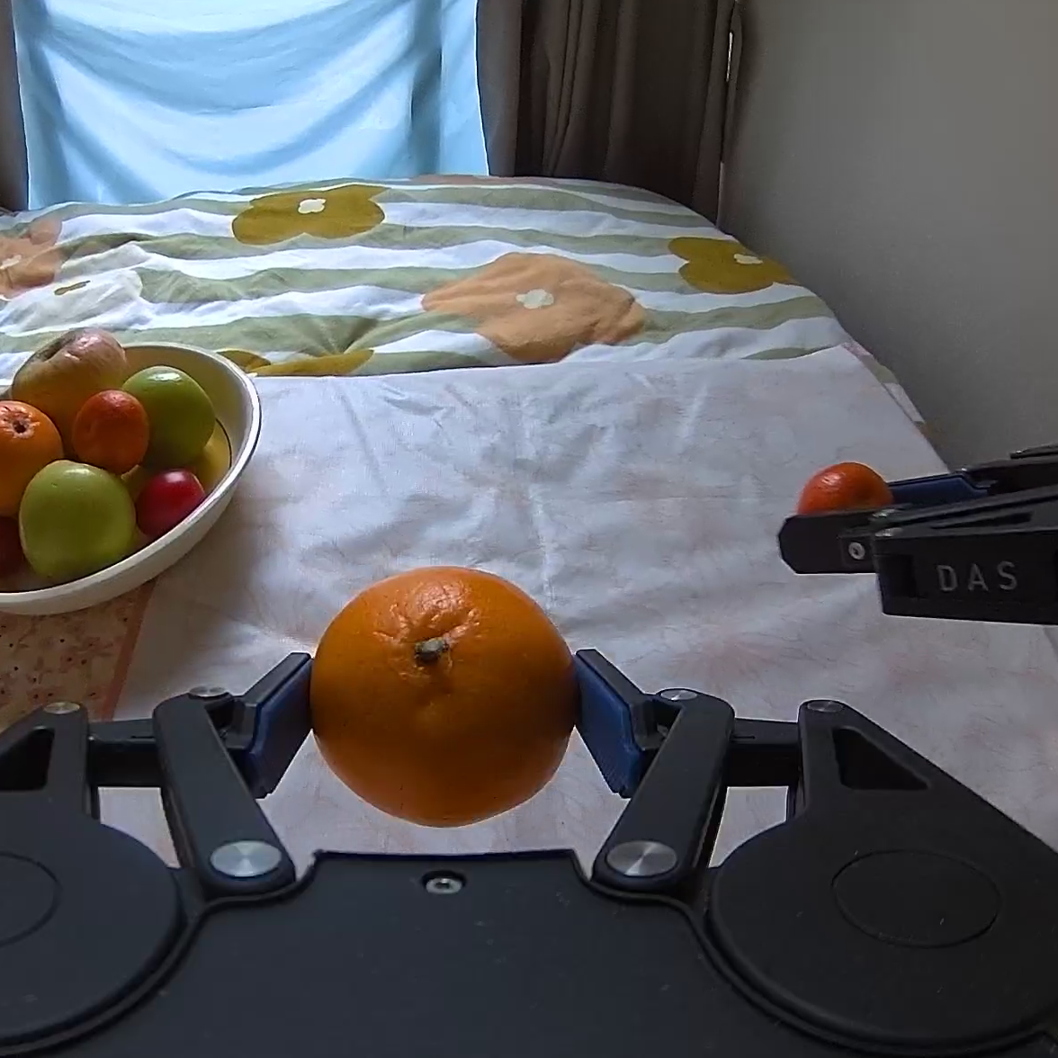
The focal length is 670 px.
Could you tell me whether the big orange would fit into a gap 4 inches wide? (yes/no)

Yes

